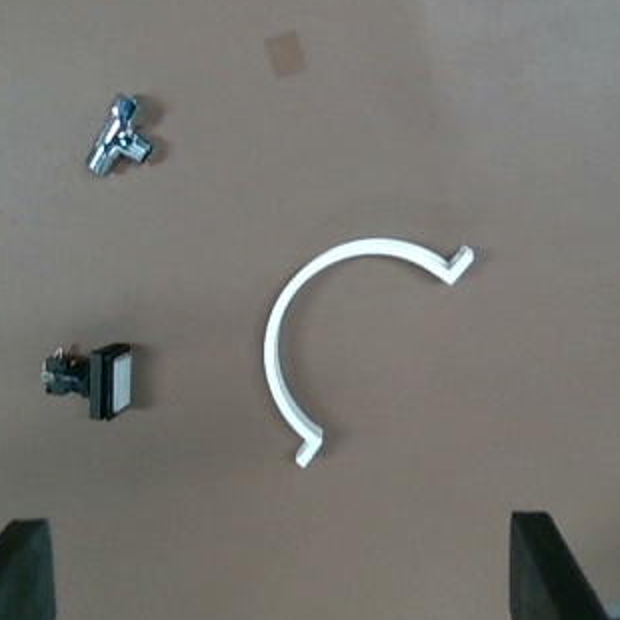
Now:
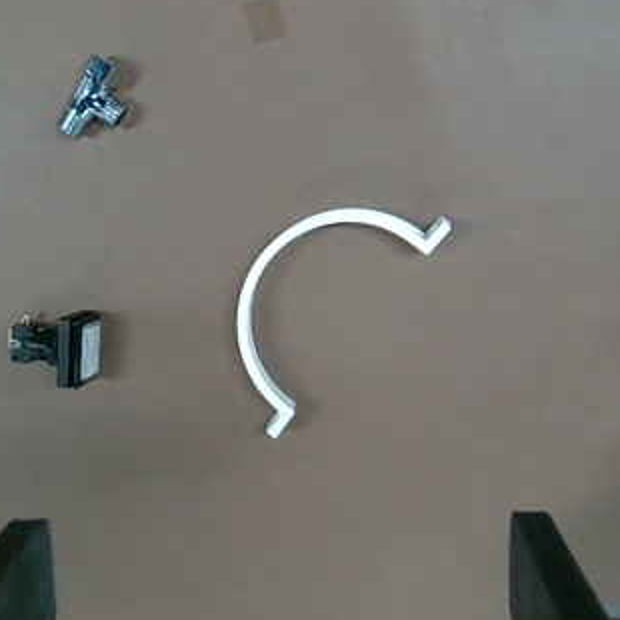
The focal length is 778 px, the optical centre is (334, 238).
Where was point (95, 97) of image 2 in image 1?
[121, 135]
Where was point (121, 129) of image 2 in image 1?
[147, 165]
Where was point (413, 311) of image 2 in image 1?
[437, 339]
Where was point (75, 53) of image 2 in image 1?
[101, 92]
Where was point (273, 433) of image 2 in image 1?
[301, 461]
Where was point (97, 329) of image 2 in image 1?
[127, 361]
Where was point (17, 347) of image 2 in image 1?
[50, 379]
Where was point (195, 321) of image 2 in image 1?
[223, 351]
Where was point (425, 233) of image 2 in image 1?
[448, 262]
